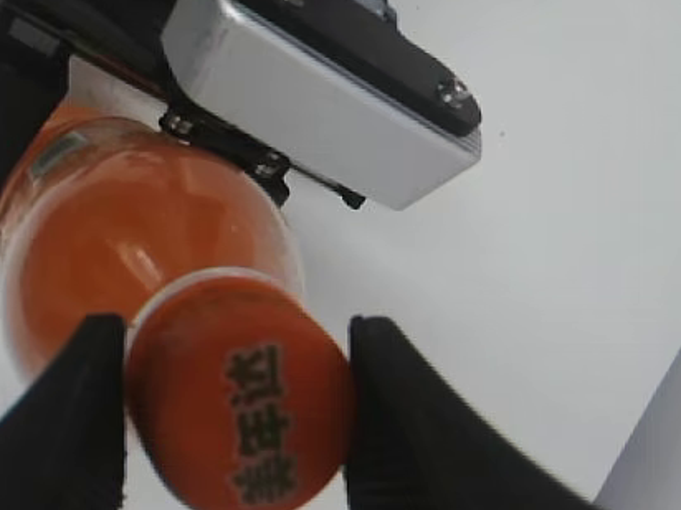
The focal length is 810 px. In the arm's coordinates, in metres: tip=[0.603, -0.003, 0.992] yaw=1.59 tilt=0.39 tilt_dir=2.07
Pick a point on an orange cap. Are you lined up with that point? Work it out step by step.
Orange cap: at (242, 413)
Where the gripper would land: (240, 379)
Error right in the image ≈ -0.006 m
Error up in the image ≈ 0.004 m
Image right, in the arm's axes = (cos(yaw), sin(yaw)) = (cos(1.59), sin(1.59)) = (-0.019, 1.000)
Image up, in the arm's axes = (-sin(yaw), cos(yaw)) = (-1.000, -0.019)
Move = error right * image right + error up * image up = -0.006 * (-0.019, 1.000) + 0.004 * (-1.000, -0.019) = (-0.004, -0.006) m
Goal = tip + move = (0.603, -0.003) + (-0.004, -0.006) = (0.599, -0.009) m
Distance to move = sqrt((-0.004)^2 + (-0.006)^2) = 0.007 m
Lined up (within 0.02 m)? 0.007 < 0.02, so yes
